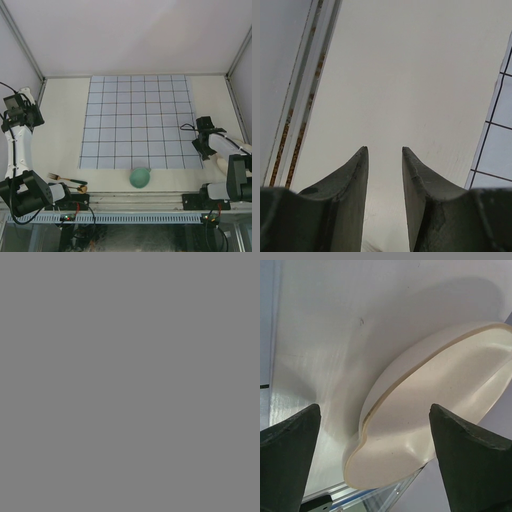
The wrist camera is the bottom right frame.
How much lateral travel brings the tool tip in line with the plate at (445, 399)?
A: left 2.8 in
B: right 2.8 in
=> B
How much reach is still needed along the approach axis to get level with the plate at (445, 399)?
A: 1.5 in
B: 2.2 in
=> A
